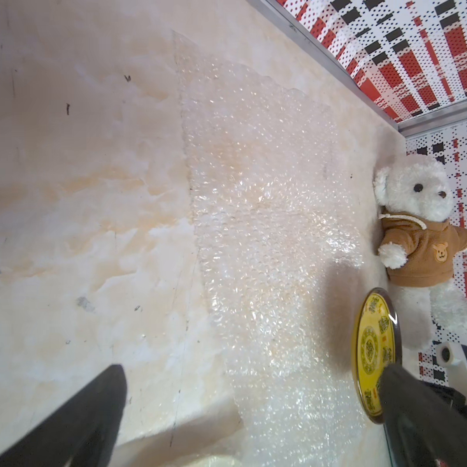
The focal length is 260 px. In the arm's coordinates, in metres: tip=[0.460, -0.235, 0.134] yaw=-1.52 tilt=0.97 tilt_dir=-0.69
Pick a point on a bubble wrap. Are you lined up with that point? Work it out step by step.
Bubble wrap: at (270, 195)
Spot straight below the gripper: (131, 335)
Gap right in the image ~ 0.135 m
Gap up in the image ~ 0.119 m
Image right, in the arm's axes = (cos(yaw), sin(yaw)) = (cos(-1.52), sin(-1.52)) = (0.051, -0.999)
Image up, in the arm's axes = (-sin(yaw), cos(yaw)) = (0.999, 0.051)
Move = gap right * image right + gap up * image up = 0.135 * (0.051, -0.999) + 0.119 * (0.999, 0.051) = (0.126, -0.129) m
Target = tip + move = (0.460, -0.235) + (0.126, -0.129) = (0.586, -0.364) m
Length of the move = sqrt(0.126**2 + (-0.129)**2) = 0.180 m
Lined up (within 0.02 m)? 0.180 >= 0.02, so no
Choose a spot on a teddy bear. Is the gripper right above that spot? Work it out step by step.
Teddy bear: at (420, 244)
Spot straight below the gripper: (131, 335)
Gap right in the image ~ 0.437 m
Gap up in the image ~ 0.090 m
Image right, in the arm's axes = (cos(yaw), sin(yaw)) = (cos(-1.52), sin(-1.52)) = (0.051, -0.999)
Image up, in the arm's axes = (-sin(yaw), cos(yaw)) = (0.999, 0.051)
Move = gap right * image right + gap up * image up = 0.437 * (0.051, -0.999) + 0.090 * (0.999, 0.051) = (0.112, -0.432) m
Target = tip + move = (0.460, -0.235) + (0.112, -0.432) = (0.572, -0.667) m
Length of the move = sqrt(0.112**2 + (-0.432)**2) = 0.446 m
Lined up (within 0.02 m)? 0.446 >= 0.02, so no
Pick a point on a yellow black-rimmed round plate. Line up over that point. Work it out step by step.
Yellow black-rimmed round plate: at (376, 337)
Spot straight below the gripper: (131, 335)
Gap right in the image ~ 0.302 m
Gap up in the image ~ -0.036 m
Image right, in the arm's axes = (cos(yaw), sin(yaw)) = (cos(-1.52), sin(-1.52)) = (0.051, -0.999)
Image up, in the arm's axes = (-sin(yaw), cos(yaw)) = (0.999, 0.051)
Move = gap right * image right + gap up * image up = 0.302 * (0.051, -0.999) + (-0.036) * (0.999, 0.051) = (-0.021, -0.304) m
Target = tip + move = (0.460, -0.235) + (-0.021, -0.304) = (0.439, -0.539) m
Length of the move = sqrt((-0.021)**2 + (-0.304)**2) = 0.305 m
Lined up already (within 0.02 m)? 0.305 >= 0.02, so no
